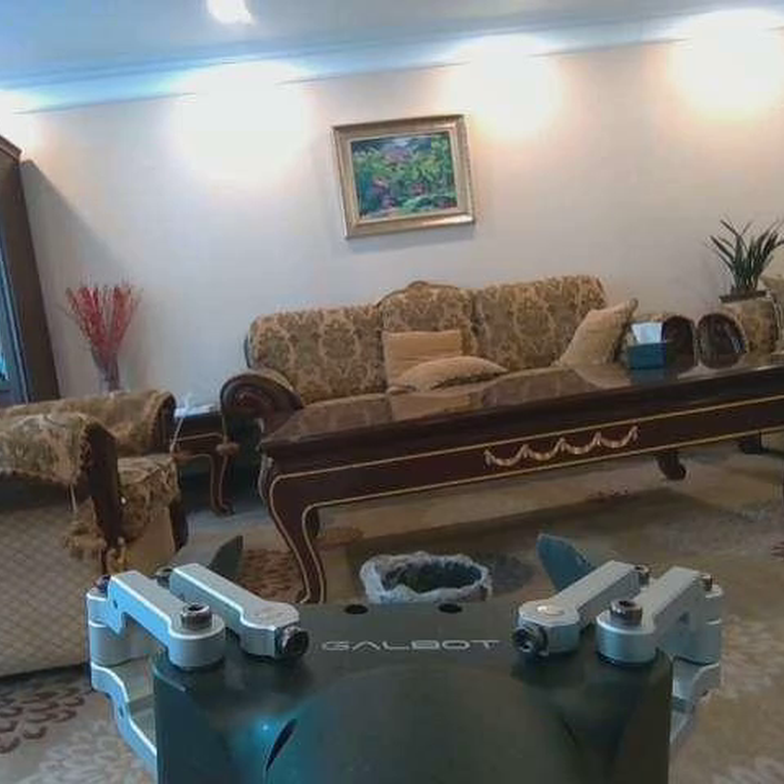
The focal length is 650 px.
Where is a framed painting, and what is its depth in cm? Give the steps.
Position in the image: (404, 175)
Edge pixels: (341, 182), (469, 166)
Size in pixels = √((469 - 341)² + (182 - 166)²) = 129 px
True size ≈ 78.3 cm
Depth = focal length × true size / size in pixels = 650 × 78.3 / 129 = 394.5 cm
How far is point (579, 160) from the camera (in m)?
3.953
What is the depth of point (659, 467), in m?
2.808
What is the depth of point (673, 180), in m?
4.010
